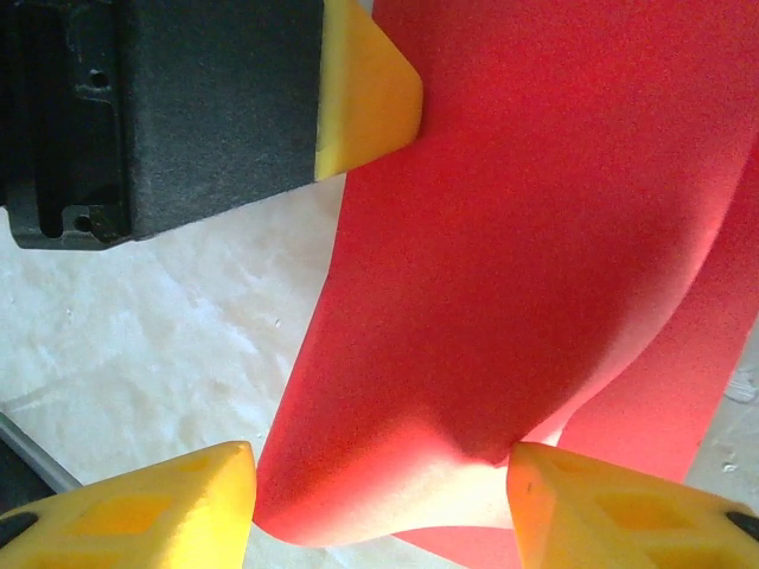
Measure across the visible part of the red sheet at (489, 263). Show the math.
Actual size ≈ 8.3 cm
Edge pixels: (339, 225), (674, 310)
Size in the image = sqrt((674 - 339)^2 + (310 - 225)^2) = 346 px
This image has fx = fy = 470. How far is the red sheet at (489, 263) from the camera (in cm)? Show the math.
Depth = focal length * actual size / size in the image = 470 * 8.3 / 346 = 11.3 cm
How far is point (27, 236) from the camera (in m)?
0.083
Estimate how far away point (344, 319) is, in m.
0.129
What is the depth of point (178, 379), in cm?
18.6
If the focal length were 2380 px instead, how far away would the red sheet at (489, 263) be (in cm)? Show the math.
Depth = focal length * actual size / size in the image = 2380 * 8.3 / 346 = 57.1 cm
